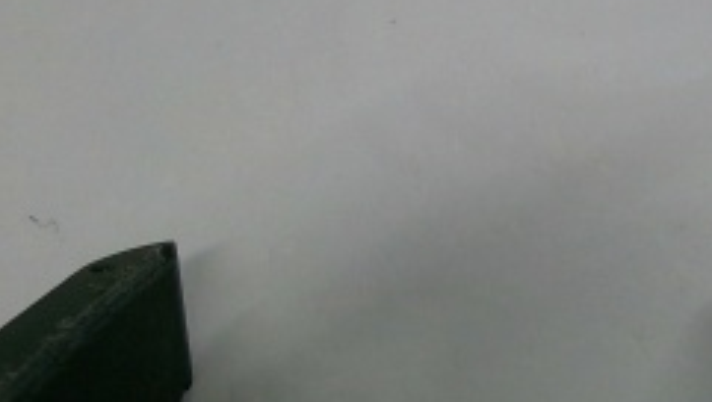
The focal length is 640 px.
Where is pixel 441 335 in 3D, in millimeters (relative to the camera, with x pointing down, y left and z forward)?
(21, -14, 100)

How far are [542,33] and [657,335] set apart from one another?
63mm

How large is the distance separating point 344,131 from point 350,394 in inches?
1.90

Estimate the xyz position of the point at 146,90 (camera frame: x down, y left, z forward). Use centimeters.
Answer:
(-2.2, 4.0, 13.1)

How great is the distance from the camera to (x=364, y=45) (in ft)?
0.426

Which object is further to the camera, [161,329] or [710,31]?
[710,31]

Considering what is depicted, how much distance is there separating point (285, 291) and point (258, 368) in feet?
0.043

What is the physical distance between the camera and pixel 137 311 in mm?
77

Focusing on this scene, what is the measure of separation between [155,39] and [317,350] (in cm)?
7.5

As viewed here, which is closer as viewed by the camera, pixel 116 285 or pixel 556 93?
pixel 116 285

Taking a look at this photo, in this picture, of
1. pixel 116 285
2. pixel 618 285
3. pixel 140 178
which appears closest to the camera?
pixel 116 285

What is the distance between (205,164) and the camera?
0.397 feet

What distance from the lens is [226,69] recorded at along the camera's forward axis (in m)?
0.131

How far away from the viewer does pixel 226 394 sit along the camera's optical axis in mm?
101

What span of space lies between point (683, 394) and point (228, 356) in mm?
71

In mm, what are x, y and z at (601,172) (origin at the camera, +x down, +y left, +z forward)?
(-5, -44, 110)

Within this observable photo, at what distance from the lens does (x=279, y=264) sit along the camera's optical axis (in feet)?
0.360

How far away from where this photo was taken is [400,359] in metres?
0.099

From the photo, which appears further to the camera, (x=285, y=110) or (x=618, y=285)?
(x=285, y=110)

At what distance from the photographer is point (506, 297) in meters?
0.102

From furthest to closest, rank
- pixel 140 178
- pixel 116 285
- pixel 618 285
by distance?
1. pixel 140 178
2. pixel 618 285
3. pixel 116 285

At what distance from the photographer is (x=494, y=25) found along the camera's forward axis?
12.9 centimetres

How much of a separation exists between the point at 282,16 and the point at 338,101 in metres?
0.025
